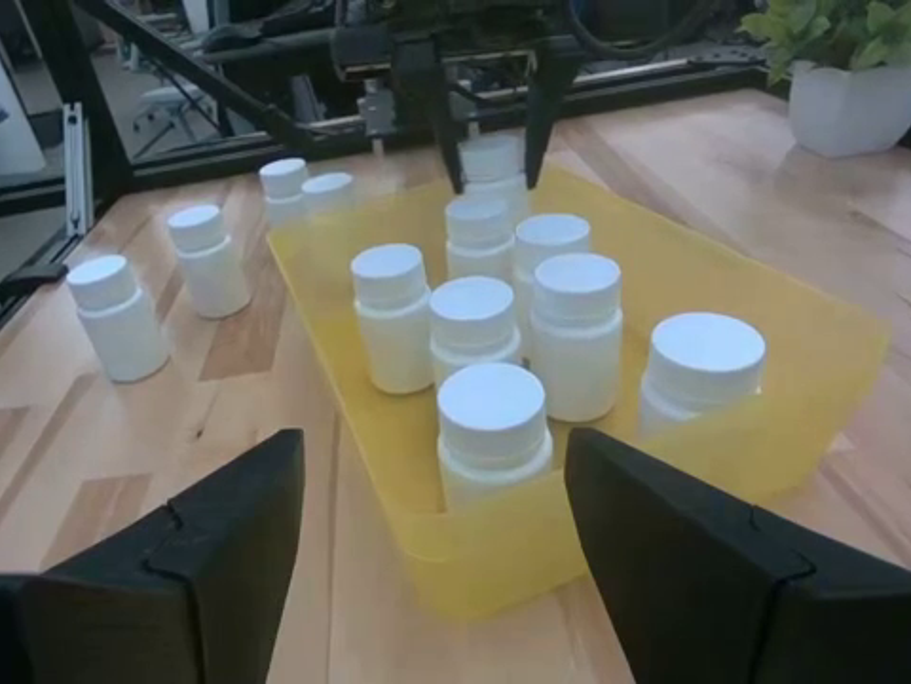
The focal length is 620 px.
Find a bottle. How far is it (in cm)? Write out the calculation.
Position in the image: (576, 301)
Edge pixels: (532, 338), (621, 338)
Size in pixels = 621 − 532 = 89 px
Physical size ≈ 3.8 cm
Distance from the camera = focal length × physical size ÷ size in pixels = 620 × 3.8 ÷ 89 = 26.5 cm
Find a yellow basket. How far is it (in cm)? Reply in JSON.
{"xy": [492, 553], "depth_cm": 19.6}
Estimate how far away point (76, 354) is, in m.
0.425
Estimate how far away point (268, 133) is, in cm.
70.9
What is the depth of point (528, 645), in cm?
20.9
